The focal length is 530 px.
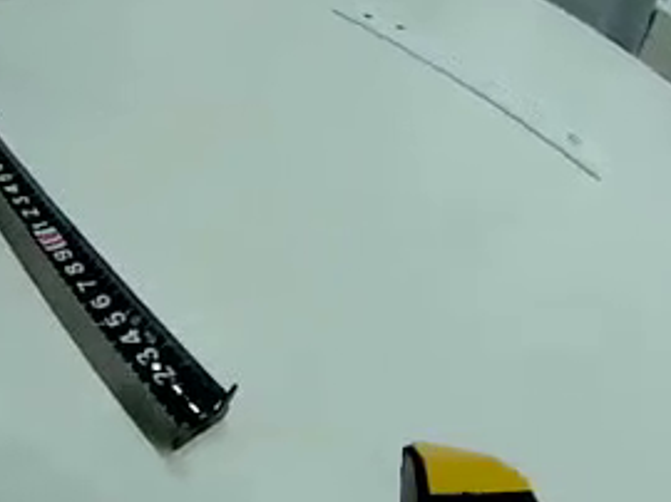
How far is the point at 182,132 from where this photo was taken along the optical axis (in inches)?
11.06

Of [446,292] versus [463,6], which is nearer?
[446,292]

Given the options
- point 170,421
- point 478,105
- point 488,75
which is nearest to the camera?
point 170,421

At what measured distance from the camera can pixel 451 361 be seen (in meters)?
0.230

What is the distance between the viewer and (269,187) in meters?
0.270

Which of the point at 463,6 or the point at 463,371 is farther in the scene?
the point at 463,6

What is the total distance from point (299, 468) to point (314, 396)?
1.19 inches

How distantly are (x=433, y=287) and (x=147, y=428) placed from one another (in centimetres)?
15.0

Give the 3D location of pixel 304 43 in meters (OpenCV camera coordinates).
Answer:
(-0.019, -0.167, 0.406)

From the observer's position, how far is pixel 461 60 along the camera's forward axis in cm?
47.6

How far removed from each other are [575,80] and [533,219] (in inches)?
13.01

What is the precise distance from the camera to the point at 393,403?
0.677ft

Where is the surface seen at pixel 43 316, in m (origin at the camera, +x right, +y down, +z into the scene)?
(-0.111, 0.028, 0.180)

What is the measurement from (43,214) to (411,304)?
0.561 feet

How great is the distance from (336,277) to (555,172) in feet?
0.756

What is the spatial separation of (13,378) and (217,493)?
84mm

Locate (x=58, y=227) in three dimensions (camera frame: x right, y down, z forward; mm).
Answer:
(-115, -9, 197)

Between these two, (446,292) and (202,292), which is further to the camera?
(446,292)

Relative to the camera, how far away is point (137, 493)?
0.151 metres

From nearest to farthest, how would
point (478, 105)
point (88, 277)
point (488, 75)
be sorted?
point (88, 277), point (478, 105), point (488, 75)

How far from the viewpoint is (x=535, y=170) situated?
37.2 cm

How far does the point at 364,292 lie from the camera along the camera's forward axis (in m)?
0.241

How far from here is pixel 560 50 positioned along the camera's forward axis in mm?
629
